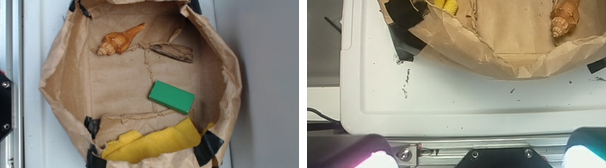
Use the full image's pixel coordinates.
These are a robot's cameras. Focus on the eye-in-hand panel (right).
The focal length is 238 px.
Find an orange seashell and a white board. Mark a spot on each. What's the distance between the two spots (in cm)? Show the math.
Orange seashell: at (568, 14), depth ≈ 26.6 cm
White board: at (468, 100), depth ≈ 28.2 cm
Offset in the image plane ≈ 15.1 cm
Depth offset = 28.2 - 26.6 = 1.6 cm
Straight-line distance = sqrt(offset in the image plane^2 + depth offset^2) = sqrt(15.1^2 + 1.6^2) = 15.2 cm
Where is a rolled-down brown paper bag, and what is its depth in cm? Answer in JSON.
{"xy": [489, 59], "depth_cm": 16.2}
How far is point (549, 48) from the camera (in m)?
0.28
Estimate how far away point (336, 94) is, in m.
0.30
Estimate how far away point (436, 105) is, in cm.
28.3
